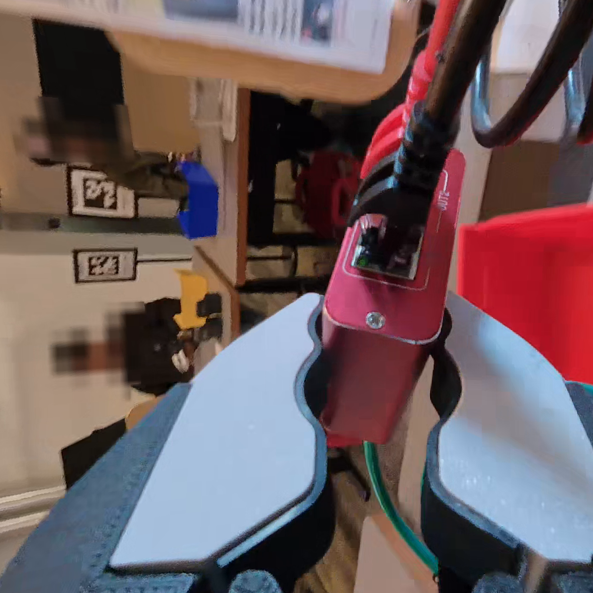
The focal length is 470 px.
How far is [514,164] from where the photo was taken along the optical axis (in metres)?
0.460

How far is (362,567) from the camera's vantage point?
69.5 centimetres

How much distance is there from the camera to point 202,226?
6.016 ft

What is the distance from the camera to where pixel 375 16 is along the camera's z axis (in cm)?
37.2

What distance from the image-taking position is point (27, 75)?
5689 mm

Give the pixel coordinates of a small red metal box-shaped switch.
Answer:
[380,355]

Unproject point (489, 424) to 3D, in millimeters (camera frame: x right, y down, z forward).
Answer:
(35, 23, 78)

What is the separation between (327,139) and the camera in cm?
229.7

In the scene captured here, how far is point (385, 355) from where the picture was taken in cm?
9.5

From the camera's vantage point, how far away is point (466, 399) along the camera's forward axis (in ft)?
0.275

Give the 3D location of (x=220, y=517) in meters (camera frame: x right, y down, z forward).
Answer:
(-0.010, 0.032, 0.069)
